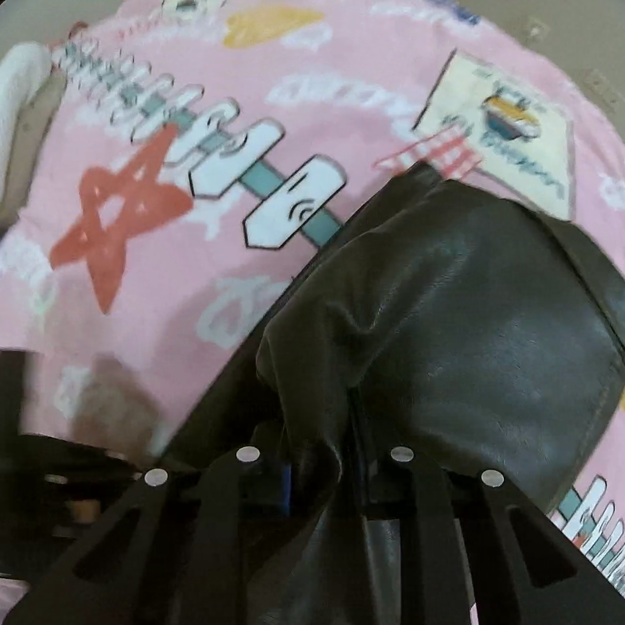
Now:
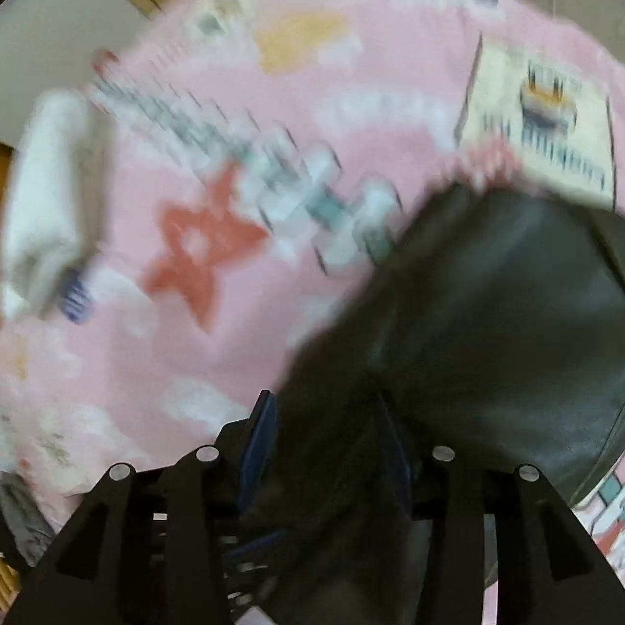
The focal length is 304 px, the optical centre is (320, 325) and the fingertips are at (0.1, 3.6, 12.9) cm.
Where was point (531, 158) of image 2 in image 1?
[488, 161]
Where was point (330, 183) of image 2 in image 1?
[271, 158]
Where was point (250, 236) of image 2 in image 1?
[173, 205]
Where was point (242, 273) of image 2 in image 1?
[156, 244]
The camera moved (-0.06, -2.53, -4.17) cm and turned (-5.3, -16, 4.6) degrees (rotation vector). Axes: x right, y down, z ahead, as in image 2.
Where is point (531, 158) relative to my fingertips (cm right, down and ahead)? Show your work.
Match in image 1: (488, 161)
Lens distortion: significant, but it mostly cancels in the depth
With the camera's turn undone = (488, 161) rotated by (5.3, 16, -4.6) degrees = (620, 55)
Shift in y = 55 - 158 = -103 px
Pixels from centre = 55 - 325 = -270 px
Depth = (focal length * move down - pixels from centre * move ahead) / shift = (304 * (-2.53) - (-270) * (-4.17)) / (-103) = (-769.12 - 1125.9) / (-103) = -1895.02 / (-103) = 18.4 cm
Right of the camera: about 18.2 cm
Down from the camera: about -14.4 cm
Offset = (right, down, depth) - fingertips = (18.2, -14.4, 18.4) - (0.1, 3.6, 12.9) = (18.1, -18.0, 5.5) cm
Is that point where the fingertips would close? no
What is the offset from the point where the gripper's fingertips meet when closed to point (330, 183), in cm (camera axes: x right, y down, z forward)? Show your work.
Match in image 1: (271, 158)
Lens distortion: too large to triangulate
Depth by eye: about 23.5 cm
Right of the camera: about 0.8 cm
Down from the camera: about -11.8 cm
Offset = (right, down, depth) - fingertips = (0.8, -11.8, 23.5) - (0.1, 3.6, 12.9) = (0.7, -15.4, 10.6) cm
Is that point where the fingertips would close? no
